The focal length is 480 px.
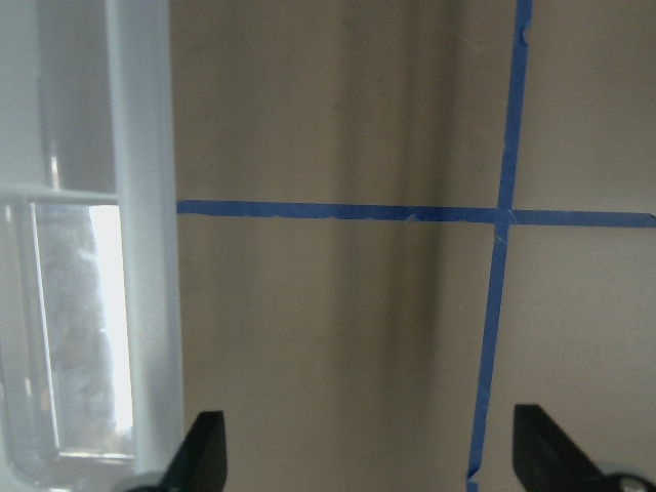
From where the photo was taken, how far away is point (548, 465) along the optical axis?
0.121m

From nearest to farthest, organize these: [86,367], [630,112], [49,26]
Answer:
1. [49,26]
2. [630,112]
3. [86,367]

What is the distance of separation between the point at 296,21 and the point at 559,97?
172 mm

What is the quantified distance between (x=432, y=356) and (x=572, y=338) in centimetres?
10.2

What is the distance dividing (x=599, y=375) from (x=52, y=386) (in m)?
0.390

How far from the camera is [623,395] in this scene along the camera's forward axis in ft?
1.155

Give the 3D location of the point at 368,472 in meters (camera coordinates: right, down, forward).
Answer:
(0.029, 0.169, 0.356)

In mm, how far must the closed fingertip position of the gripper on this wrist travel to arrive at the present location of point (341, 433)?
204

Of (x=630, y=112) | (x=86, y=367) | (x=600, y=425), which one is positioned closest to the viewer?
(x=630, y=112)

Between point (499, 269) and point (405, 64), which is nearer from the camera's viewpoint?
point (405, 64)

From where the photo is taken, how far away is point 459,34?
0.293 meters

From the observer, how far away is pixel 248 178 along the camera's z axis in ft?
1.004

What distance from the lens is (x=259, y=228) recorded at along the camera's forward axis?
0.313m

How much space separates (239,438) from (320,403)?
64mm

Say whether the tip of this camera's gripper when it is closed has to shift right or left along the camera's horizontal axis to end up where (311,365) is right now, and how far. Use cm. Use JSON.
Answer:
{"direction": "left", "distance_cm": 2.5}

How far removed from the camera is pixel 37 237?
0.307 m

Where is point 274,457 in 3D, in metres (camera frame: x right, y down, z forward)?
(-0.041, 0.155, 0.350)

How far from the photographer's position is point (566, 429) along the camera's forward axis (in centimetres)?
35.6

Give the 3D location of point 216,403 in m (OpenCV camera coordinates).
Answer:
(-0.080, 0.112, 0.338)

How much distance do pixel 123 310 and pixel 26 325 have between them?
0.066 metres

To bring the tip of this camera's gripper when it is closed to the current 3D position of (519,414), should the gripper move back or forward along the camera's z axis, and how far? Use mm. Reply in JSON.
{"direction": "back", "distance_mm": 20}

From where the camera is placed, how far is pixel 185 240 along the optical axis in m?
0.312

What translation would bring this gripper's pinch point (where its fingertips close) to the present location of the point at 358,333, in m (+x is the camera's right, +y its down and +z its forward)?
(0.008, 0.003, 0.172)

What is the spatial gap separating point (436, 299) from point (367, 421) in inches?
4.07

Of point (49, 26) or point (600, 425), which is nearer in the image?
point (49, 26)

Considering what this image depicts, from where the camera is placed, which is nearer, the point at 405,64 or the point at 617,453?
the point at 405,64

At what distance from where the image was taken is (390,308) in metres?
0.329
